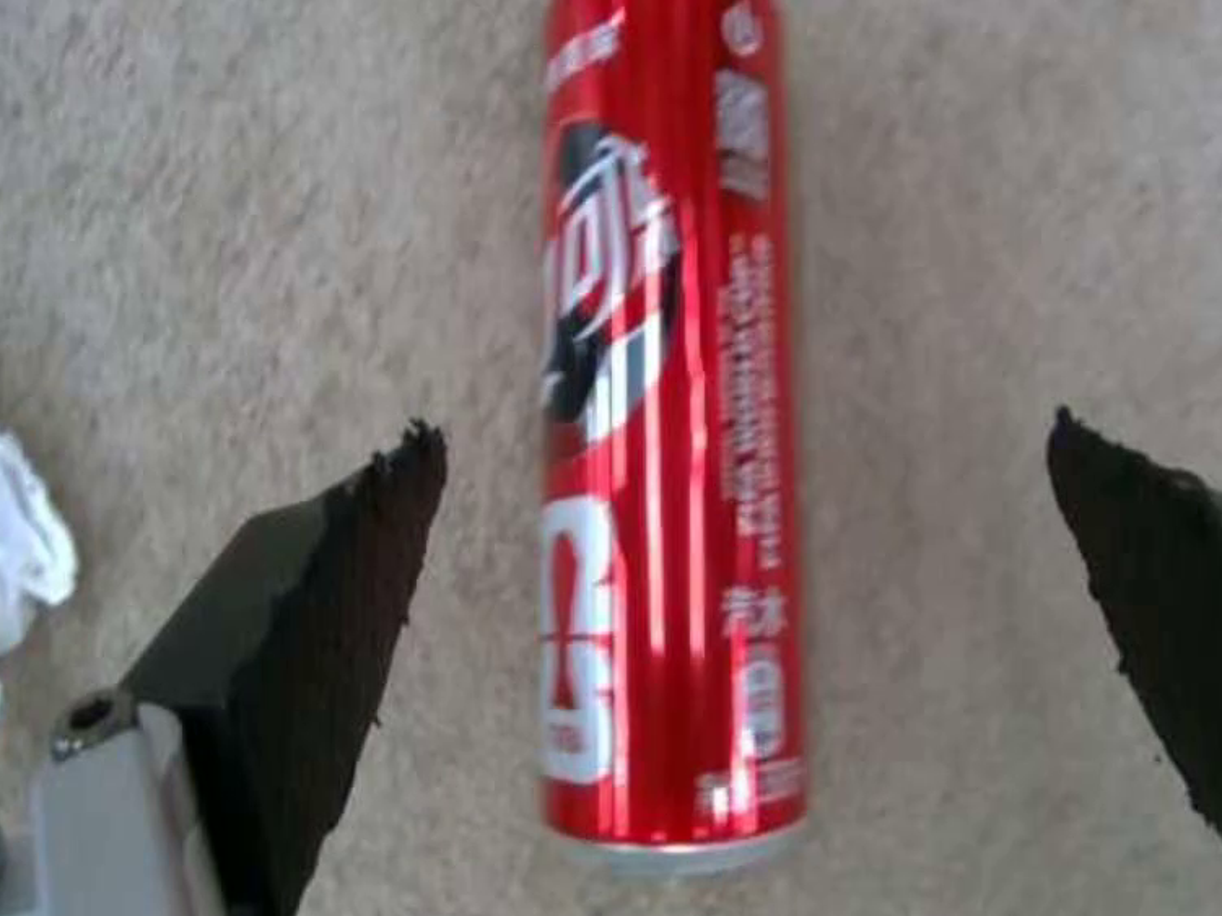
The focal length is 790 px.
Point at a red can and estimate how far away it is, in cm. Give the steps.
Position in the image: (671, 379)
Endpoints: (542, 379), (793, 379)
Span in pixels = 793 − 542 = 251 px
True span ≈ 5.2 cm
Distance = focal length × true span / span in pixels = 790 × 5.2 / 251 = 16.4 cm
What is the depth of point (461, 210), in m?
0.218
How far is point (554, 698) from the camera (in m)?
0.156
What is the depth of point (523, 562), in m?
0.208
